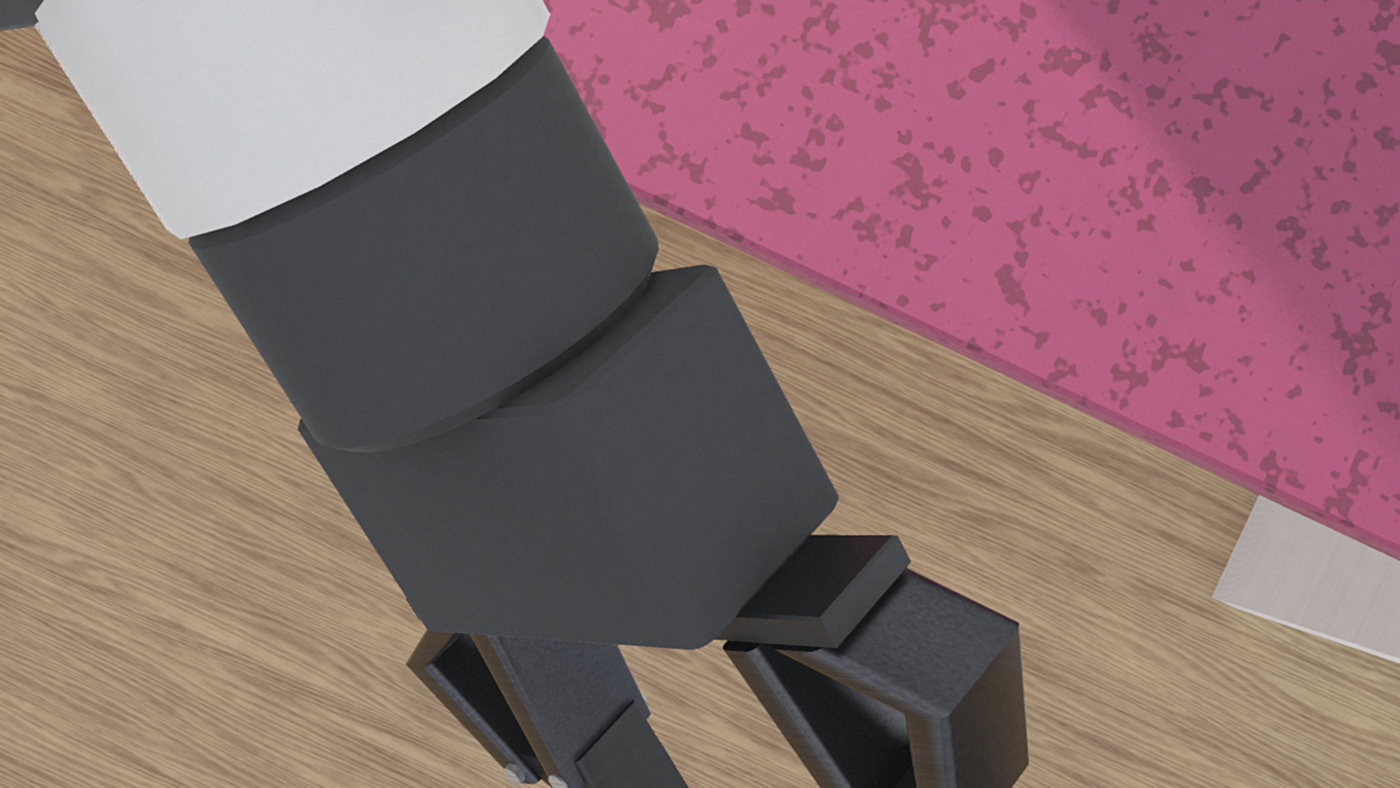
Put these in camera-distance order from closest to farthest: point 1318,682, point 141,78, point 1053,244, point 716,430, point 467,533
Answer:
point 141,78
point 716,430
point 467,533
point 1053,244
point 1318,682

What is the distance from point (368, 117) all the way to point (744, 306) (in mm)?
1206

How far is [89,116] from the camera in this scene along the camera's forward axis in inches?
58.27

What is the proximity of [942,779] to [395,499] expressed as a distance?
104 millimetres

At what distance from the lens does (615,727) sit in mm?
381

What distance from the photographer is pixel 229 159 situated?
0.277 m

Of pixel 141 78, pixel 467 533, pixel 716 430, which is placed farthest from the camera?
pixel 467 533

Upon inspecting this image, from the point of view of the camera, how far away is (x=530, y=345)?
0.291 m

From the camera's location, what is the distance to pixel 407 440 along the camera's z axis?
0.298 metres

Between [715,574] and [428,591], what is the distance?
67 millimetres

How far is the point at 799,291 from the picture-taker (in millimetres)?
1478

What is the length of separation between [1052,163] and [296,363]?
1.253 ft

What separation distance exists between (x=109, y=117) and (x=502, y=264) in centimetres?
6.1

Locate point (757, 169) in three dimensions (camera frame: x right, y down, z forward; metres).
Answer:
(0.019, -0.072, 0.629)

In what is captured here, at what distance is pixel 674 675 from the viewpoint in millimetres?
1472

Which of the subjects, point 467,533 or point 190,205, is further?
point 467,533

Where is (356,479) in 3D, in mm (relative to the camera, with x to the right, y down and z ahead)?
(-59, 15, 336)

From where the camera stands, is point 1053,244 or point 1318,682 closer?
point 1053,244

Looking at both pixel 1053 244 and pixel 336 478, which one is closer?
pixel 336 478

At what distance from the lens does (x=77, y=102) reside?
1.480 m

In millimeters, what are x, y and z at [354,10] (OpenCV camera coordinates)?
(-48, -53, 271)

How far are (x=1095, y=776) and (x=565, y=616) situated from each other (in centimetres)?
122.2

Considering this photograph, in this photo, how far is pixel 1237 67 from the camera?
2.067 ft
